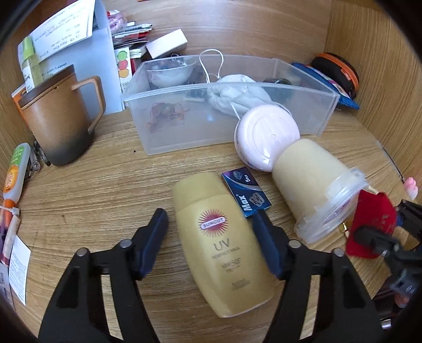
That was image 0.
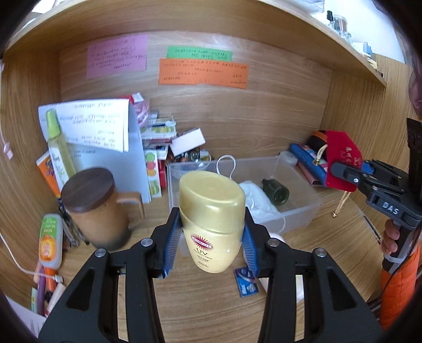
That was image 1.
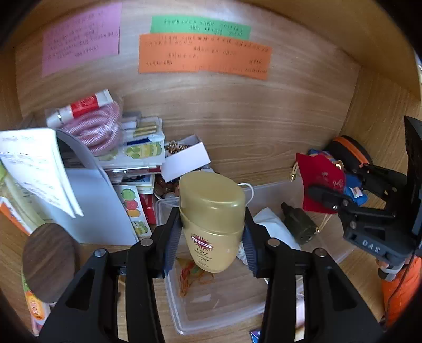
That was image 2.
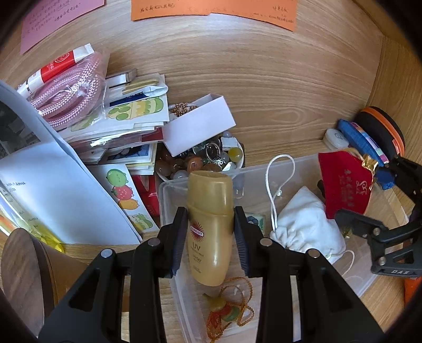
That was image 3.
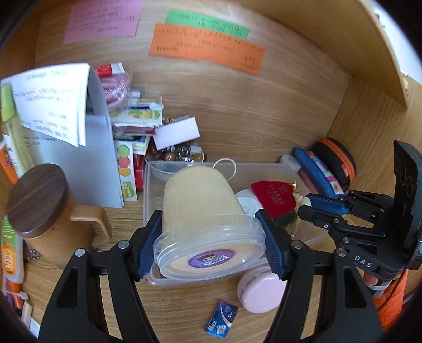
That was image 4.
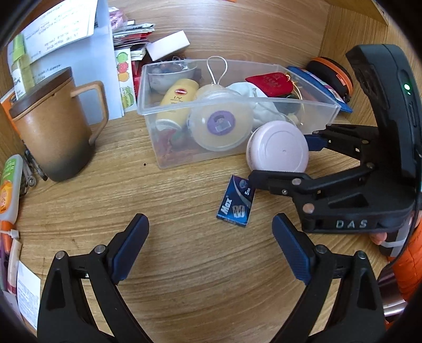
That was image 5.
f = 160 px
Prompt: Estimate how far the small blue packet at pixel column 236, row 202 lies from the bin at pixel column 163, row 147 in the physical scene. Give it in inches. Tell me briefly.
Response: Around 3.2 in, point to point.

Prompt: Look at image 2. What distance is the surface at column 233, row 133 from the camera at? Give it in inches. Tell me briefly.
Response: I'd estimate 11.8 in.

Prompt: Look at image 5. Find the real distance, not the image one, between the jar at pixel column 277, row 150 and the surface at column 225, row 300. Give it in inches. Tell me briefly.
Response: Looks like 5.2 in.

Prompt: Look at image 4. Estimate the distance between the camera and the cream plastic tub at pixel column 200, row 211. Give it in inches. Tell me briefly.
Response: Roughly 3.3 in from the viewpoint.

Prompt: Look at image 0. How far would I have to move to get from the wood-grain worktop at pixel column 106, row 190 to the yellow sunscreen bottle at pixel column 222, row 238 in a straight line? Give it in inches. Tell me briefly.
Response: Close to 4.9 in.

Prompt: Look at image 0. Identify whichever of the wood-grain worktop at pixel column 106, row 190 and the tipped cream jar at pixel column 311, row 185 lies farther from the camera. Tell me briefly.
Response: The wood-grain worktop is deeper.

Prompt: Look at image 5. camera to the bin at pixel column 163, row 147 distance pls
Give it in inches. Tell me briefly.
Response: 5.6 in from the camera.

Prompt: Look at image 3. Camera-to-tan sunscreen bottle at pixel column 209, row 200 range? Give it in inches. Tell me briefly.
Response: It's 4.2 in away.

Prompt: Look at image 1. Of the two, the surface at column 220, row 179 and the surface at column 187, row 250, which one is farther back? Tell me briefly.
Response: That would be the surface at column 187, row 250.

